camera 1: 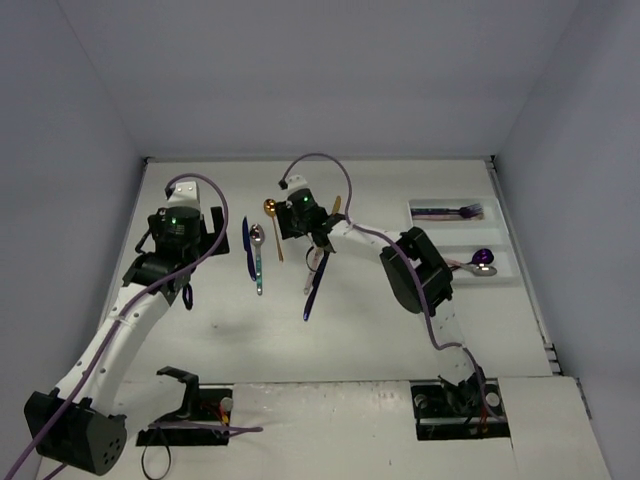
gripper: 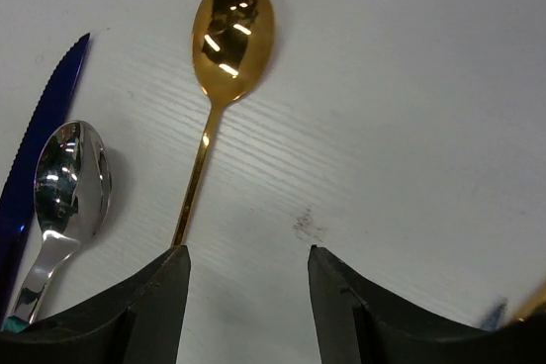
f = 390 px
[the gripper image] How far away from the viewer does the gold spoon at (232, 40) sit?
17.4 cm.

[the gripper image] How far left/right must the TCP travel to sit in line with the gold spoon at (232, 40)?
Left 0.7 cm.

